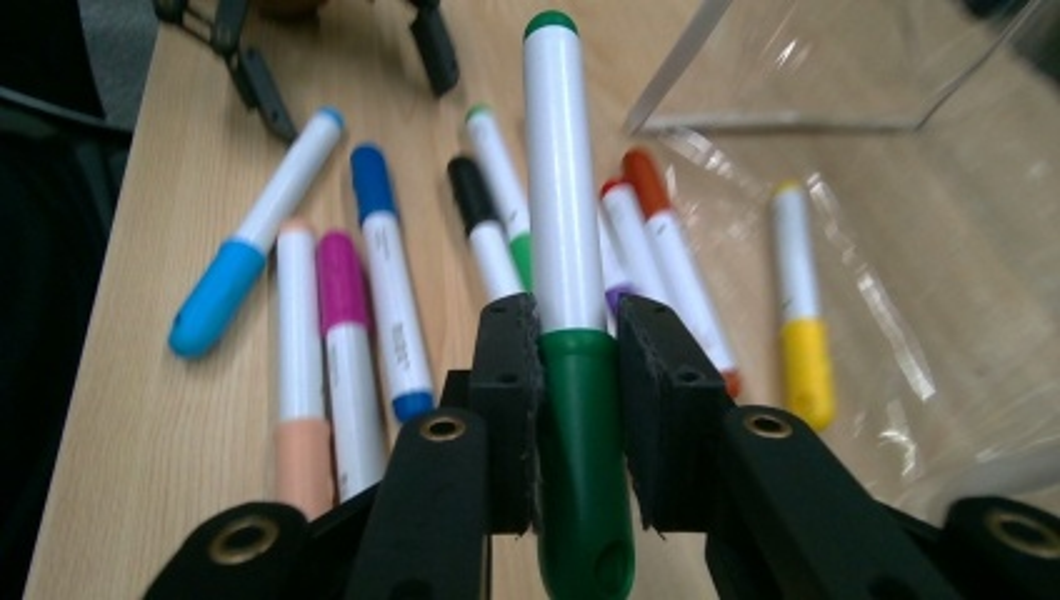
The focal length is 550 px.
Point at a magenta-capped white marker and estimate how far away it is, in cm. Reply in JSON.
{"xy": [341, 276], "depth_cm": 20.4}
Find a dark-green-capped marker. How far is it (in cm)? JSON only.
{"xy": [586, 531], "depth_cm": 8.2}
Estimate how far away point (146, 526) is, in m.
0.165
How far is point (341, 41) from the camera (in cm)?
31.1
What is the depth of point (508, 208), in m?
0.239
